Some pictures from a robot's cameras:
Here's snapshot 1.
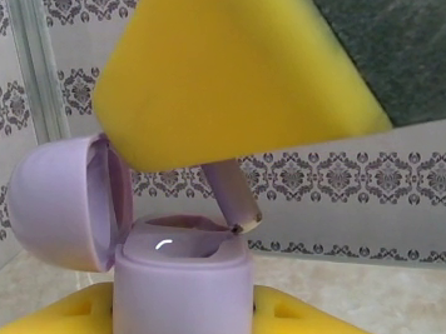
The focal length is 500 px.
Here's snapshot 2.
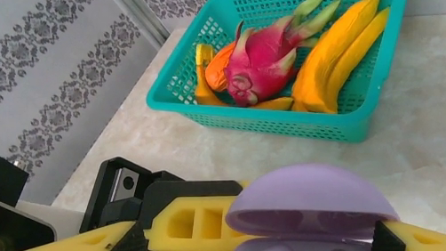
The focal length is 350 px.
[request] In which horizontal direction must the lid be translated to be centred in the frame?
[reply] left
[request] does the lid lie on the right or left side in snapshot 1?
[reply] left
